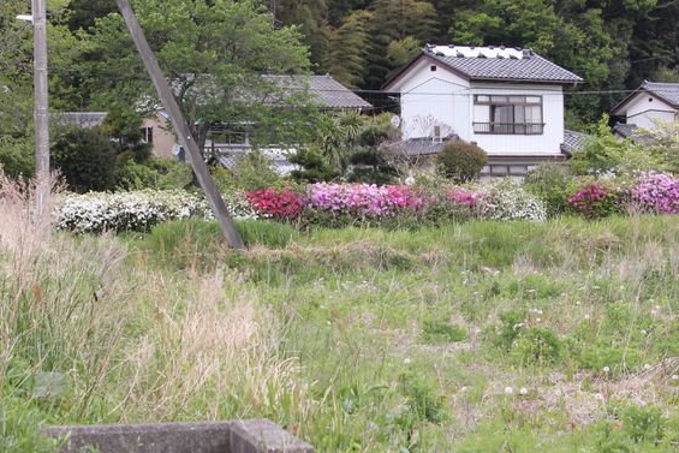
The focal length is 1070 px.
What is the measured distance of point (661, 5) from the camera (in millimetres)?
50608

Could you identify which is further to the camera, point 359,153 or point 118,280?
point 359,153

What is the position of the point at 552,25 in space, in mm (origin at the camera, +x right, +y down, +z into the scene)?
(8929, -8359, 45657)

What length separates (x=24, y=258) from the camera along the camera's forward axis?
5462mm

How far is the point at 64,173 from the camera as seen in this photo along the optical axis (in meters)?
25.0

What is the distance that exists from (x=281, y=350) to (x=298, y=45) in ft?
81.5

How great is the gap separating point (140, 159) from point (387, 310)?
21612mm

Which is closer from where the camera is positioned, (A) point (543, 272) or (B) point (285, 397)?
(B) point (285, 397)

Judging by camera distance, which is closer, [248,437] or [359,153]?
[248,437]

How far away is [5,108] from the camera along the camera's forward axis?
1001 inches

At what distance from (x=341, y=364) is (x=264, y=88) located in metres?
23.8

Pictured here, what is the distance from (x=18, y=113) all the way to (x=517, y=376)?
21346 mm

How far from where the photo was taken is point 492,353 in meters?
7.13

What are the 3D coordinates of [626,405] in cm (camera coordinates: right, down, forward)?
(144, 90, 529)

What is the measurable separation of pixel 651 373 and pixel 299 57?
23770 millimetres

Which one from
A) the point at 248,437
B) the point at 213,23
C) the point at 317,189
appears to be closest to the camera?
the point at 248,437

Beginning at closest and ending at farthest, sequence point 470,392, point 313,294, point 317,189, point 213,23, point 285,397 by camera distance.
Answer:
point 285,397
point 470,392
point 313,294
point 317,189
point 213,23

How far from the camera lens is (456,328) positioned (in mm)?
8176

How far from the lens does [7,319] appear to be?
4610mm

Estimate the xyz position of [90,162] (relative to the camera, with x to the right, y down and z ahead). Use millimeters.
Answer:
(-5745, -1447, 25245)

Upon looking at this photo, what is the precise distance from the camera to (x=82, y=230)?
15.8 metres

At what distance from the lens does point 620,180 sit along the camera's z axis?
59.8ft

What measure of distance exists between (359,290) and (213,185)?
7.85 ft
